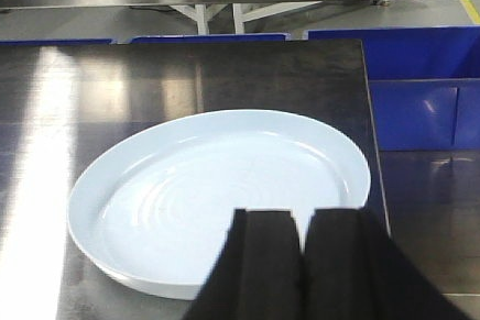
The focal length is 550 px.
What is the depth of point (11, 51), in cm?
63.0
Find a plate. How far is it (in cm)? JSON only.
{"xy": [153, 202], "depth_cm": 35.7}
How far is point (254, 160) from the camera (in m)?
0.396
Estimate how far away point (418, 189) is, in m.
1.030
